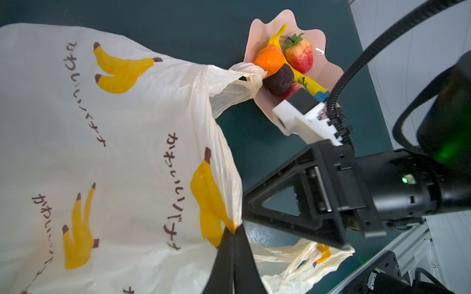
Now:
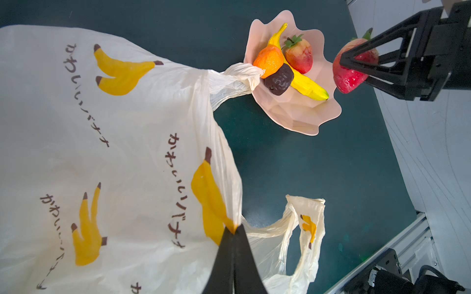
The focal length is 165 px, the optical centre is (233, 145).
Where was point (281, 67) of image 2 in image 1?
[282, 68]
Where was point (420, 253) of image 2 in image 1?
[419, 255]
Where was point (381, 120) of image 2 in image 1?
[382, 121]
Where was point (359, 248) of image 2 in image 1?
[358, 250]
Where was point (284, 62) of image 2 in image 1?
[284, 63]
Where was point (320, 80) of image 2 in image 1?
[321, 80]
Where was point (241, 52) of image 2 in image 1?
[240, 53]
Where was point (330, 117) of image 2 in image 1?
hidden
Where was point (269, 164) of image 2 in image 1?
[269, 166]
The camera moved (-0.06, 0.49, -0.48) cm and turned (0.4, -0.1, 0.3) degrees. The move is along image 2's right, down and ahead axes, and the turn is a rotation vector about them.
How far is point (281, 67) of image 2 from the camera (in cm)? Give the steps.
Same point in image 1: (282, 68)
Lens distortion: small, but non-square pixels can throw off triangulation
Depth ≈ 33.0 cm
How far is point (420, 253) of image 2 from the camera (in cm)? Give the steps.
Same point in image 1: (419, 255)
Lens distortion: small, but non-square pixels can throw off triangulation
Depth ≈ 49.2 cm
